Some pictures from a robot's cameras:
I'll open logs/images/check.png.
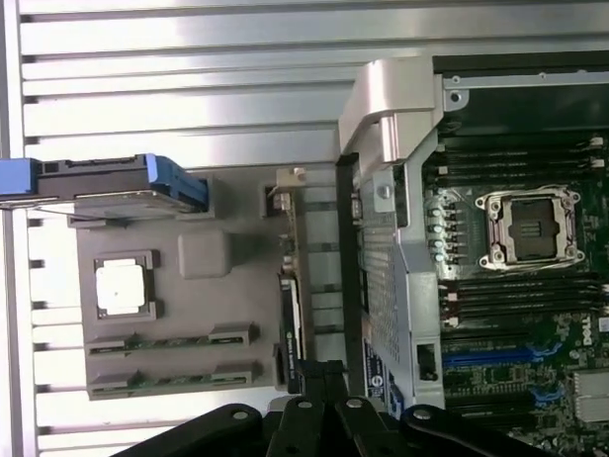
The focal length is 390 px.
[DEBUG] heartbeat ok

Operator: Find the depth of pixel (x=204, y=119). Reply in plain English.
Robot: 38.2 centimeters.
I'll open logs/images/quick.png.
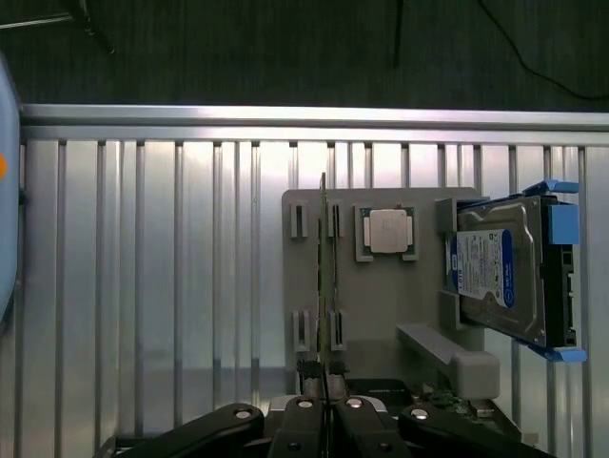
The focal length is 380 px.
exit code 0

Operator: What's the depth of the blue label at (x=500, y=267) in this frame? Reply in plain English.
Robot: The camera is 29.0 centimeters from the blue label at (x=500, y=267).
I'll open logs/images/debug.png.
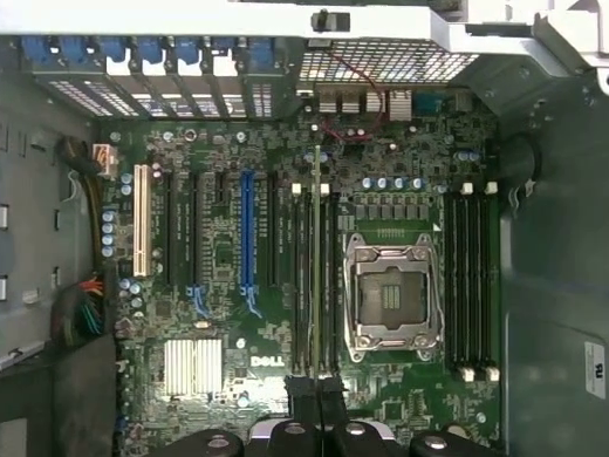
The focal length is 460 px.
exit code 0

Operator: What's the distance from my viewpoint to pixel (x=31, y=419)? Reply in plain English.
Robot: Around 23.6 centimeters.
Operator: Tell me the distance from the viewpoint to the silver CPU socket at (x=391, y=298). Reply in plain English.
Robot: About 37.3 centimeters.
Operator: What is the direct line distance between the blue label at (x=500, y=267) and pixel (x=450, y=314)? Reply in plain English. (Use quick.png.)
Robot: 9.2 centimeters or so.
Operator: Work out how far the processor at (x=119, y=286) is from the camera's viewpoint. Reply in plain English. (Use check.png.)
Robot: The processor at (x=119, y=286) sits about 35.2 centimeters away.
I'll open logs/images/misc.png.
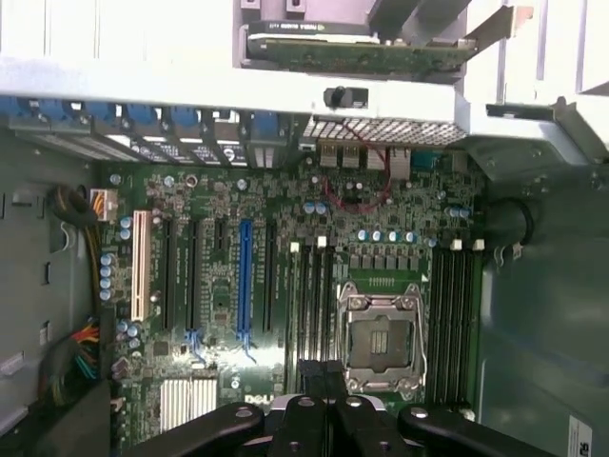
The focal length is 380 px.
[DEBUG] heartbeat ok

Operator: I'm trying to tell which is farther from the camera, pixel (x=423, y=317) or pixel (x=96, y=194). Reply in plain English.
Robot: I'd go with pixel (x=423, y=317).
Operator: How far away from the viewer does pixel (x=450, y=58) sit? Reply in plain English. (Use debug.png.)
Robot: Estimated at 29.3 centimeters.
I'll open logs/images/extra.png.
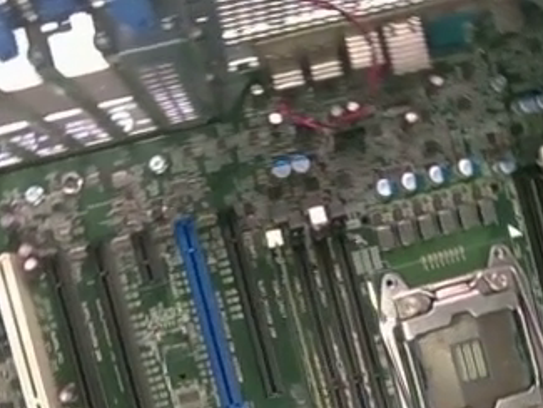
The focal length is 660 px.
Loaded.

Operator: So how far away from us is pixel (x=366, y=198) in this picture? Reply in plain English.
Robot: Maybe 32.4 centimeters.
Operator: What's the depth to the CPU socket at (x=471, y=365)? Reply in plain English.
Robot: 31.1 centimeters, roughly.
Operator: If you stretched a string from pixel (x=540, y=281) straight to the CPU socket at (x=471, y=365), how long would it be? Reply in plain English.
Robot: 5.5 centimeters or so.
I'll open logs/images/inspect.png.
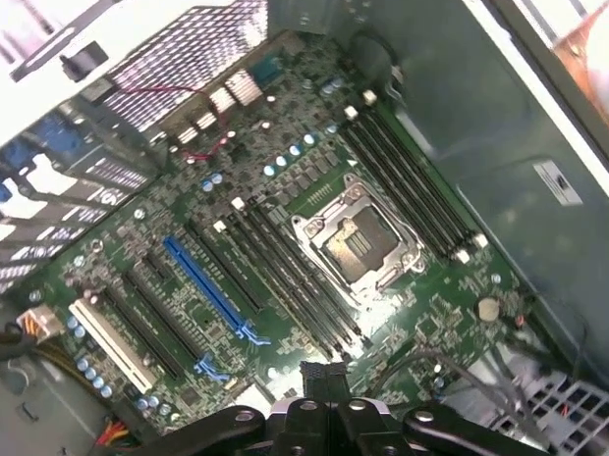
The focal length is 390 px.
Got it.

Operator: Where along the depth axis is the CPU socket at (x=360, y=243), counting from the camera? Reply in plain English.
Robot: It's 32.4 centimeters away.
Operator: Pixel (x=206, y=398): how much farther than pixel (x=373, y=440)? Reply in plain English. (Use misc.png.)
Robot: Pixel (x=206, y=398) sits 22.9 centimeters further back.
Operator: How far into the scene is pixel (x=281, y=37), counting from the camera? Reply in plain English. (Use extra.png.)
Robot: Approximately 29.6 centimeters.
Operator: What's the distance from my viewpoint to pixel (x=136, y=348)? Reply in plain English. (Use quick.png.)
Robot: Roughly 38.2 centimeters.
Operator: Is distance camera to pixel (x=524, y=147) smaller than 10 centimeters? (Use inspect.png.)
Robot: Nope
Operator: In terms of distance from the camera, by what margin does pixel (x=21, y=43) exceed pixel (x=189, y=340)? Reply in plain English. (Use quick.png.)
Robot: Roughly 82.8 centimeters farther from the camera.
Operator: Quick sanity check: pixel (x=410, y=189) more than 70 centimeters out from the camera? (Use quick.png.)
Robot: Nope
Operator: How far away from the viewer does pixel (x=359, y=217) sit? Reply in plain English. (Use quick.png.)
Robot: I'd estimate 37.8 centimeters.
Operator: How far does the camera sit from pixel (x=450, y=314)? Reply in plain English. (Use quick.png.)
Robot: Maybe 36.5 centimeters.
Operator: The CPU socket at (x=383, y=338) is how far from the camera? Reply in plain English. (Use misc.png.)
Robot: Roughly 32.6 centimeters.
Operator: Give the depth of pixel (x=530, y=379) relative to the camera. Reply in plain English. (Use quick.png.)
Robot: Around 40.2 centimeters.
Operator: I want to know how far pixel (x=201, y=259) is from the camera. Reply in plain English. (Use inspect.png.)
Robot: Around 31.3 centimeters.
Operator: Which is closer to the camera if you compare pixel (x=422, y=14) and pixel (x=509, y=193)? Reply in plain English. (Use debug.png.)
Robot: Looks like pixel (x=422, y=14).
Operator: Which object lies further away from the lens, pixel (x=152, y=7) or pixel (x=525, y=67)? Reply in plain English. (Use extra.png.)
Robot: Pixel (x=525, y=67), I'd say.
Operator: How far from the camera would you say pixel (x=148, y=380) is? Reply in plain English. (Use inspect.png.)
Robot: It's 29.4 centimeters away.
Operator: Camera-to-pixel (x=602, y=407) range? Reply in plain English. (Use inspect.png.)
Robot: It's roughly 29.3 centimeters from the lens.
